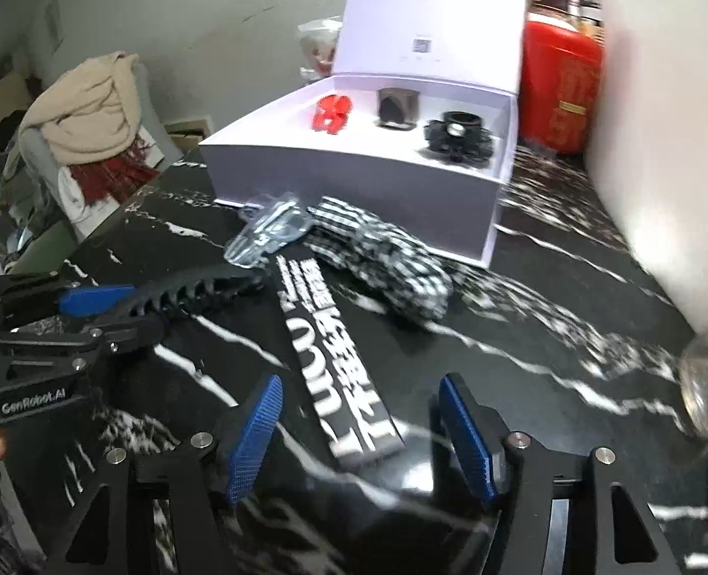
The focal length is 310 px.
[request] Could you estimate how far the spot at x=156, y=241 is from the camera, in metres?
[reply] 0.229 metres
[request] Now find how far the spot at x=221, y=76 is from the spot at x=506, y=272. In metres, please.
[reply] 0.887 metres
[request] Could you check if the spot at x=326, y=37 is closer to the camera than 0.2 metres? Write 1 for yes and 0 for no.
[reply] 0
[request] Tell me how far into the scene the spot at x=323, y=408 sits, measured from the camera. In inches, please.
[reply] 4.5 inches
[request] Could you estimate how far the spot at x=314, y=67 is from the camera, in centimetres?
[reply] 35.7 centimetres
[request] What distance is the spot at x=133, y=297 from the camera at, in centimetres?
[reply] 15.9 centimetres
